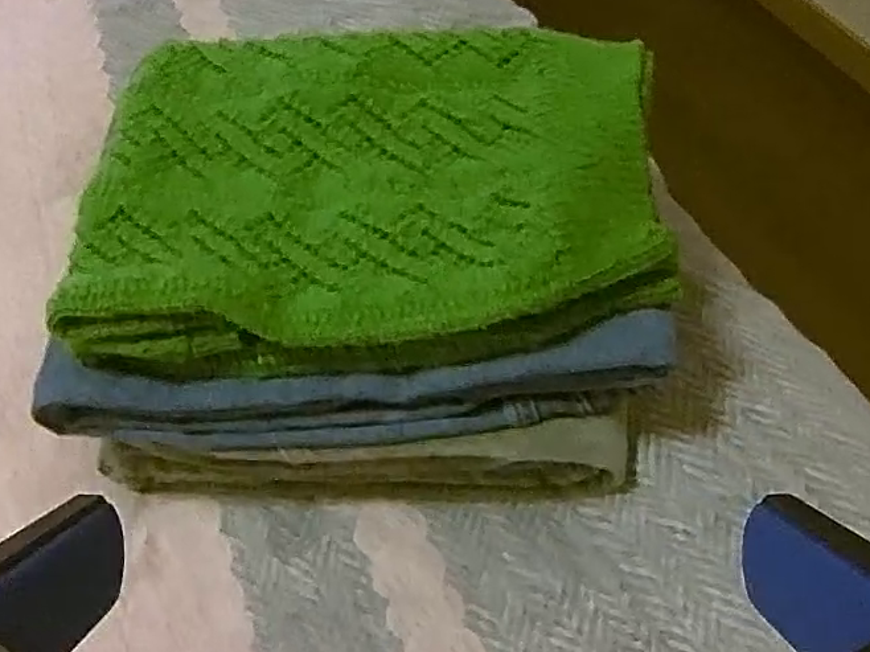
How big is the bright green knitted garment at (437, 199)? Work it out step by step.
Actual size ≈ 29.7 cm
Opposite edges: (80, 211), (650, 192)
Size in pixels = √((650 - 80)² + (211 - 192)²) = 570 px
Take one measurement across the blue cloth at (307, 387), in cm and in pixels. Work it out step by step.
Actual size ≈ 31.6 cm
Opposite edges: (34, 402), (671, 368)
Size in pixels = √((671 - 34)² + (402 - 368)²) = 638 px
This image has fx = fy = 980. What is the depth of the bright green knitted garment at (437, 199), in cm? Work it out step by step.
Distance from the camera = focal length × actual size / size in pixels = 980 × 29.7 / 570 = 51.1 cm
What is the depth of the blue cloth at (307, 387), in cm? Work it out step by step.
Distance from the camera = focal length × actual size / size in pixels = 980 × 31.6 / 638 = 48.5 cm
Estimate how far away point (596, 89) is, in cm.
51.4
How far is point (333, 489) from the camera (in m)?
0.524
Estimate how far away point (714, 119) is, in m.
1.470
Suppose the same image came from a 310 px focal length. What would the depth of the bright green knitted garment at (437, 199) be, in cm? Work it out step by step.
Distance from the camera = focal length × actual size / size in pixels = 310 × 29.7 / 570 = 16.2 cm
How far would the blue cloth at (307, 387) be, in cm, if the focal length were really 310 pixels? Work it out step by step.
Distance from the camera = focal length × actual size / size in pixels = 310 × 31.6 / 638 = 15.4 cm
